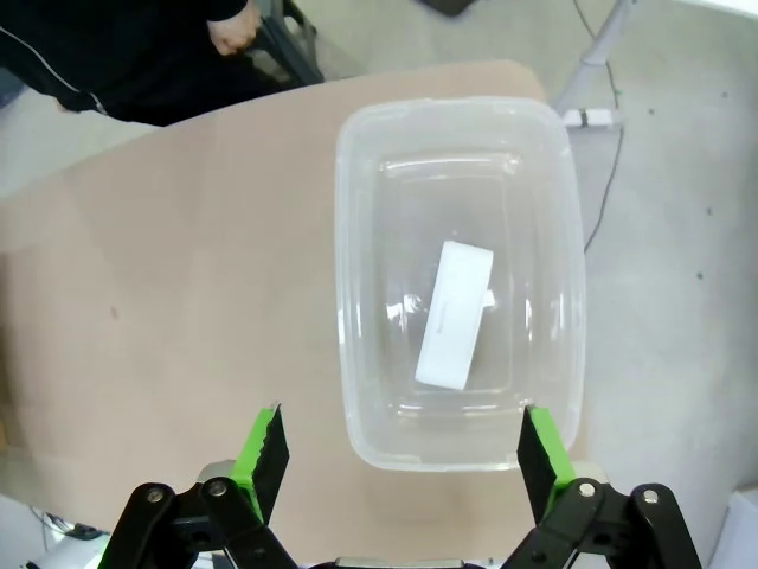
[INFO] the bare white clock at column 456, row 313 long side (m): 0.133
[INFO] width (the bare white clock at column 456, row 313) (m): 0.048
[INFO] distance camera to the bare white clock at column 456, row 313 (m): 0.386
